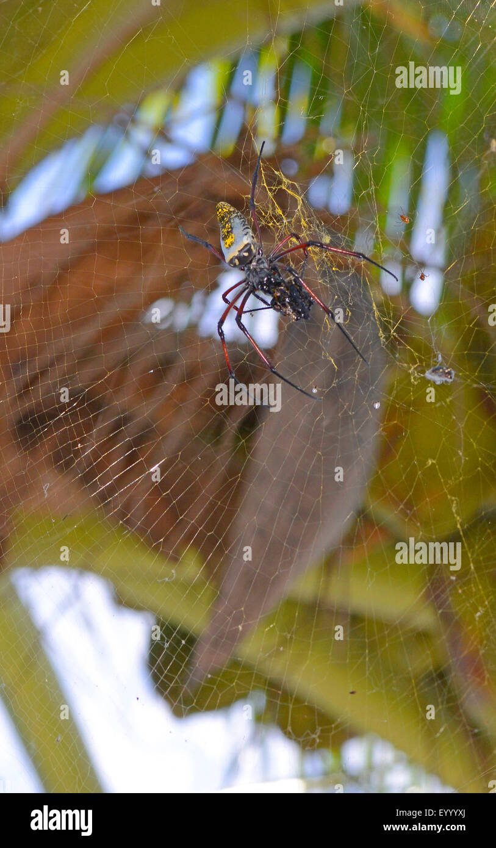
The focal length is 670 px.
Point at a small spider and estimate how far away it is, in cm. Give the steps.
Position in the image: (265, 276)
Edge pixels: (224, 202), (319, 398)
Apparent size = sqrt((319 - 224)^2 + (398 - 202)^2) = 218 px
Actual size: about 6.5 cm
Depth = focal length * actual size / apparent size = 670 * 6.5 / 218 = 20.0 cm
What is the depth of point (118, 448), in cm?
22.5
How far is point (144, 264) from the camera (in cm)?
21.6
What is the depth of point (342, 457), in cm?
23.8
